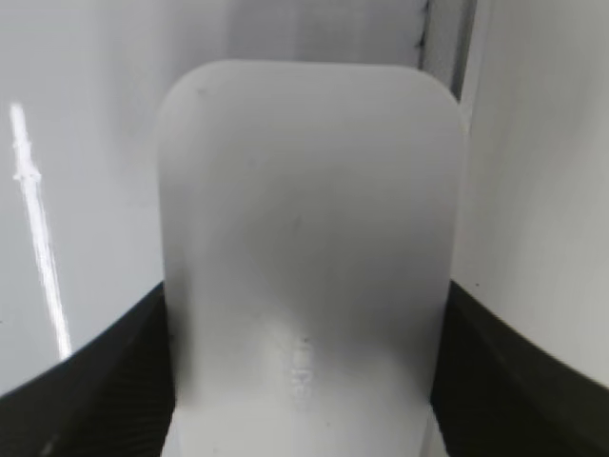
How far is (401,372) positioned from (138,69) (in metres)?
0.119

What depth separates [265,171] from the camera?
9.3cm

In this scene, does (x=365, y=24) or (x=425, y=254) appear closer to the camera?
(x=425, y=254)

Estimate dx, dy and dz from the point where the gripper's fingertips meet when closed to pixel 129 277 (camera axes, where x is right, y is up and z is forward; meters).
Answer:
(-0.065, 0.001, 0.054)

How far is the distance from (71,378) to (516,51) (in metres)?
0.147

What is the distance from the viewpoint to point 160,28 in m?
0.146

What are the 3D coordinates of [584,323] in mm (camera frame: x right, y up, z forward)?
(105, -42, 178)

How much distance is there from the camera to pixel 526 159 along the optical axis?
0.158 m

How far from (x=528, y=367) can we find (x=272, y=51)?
0.112 m

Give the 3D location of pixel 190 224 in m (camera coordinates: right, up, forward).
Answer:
(-0.024, -0.003, 0.097)

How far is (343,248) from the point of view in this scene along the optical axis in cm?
9.8

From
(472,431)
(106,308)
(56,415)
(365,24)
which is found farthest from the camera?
(106,308)

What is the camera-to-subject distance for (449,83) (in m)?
0.148

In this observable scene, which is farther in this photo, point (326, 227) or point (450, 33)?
point (450, 33)

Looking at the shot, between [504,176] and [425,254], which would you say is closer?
[425,254]

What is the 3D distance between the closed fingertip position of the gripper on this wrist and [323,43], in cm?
8.1

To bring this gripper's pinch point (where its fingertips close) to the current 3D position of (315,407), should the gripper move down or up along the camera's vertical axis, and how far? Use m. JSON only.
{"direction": "down", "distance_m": 0.021}

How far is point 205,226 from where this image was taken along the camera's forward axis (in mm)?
96

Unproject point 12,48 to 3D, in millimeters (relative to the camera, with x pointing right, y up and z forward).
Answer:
(-94, 52, 150)

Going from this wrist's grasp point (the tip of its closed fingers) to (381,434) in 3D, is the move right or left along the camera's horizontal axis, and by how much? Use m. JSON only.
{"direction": "right", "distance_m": 0.019}

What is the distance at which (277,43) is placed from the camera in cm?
14.5

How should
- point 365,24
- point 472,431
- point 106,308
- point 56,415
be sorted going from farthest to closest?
point 106,308
point 365,24
point 472,431
point 56,415

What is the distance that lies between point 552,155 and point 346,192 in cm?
9.8

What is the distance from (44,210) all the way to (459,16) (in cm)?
15.4

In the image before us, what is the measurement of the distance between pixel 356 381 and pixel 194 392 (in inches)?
1.48

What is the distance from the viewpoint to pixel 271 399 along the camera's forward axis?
10.9cm

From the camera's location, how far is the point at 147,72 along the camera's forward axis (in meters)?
0.150
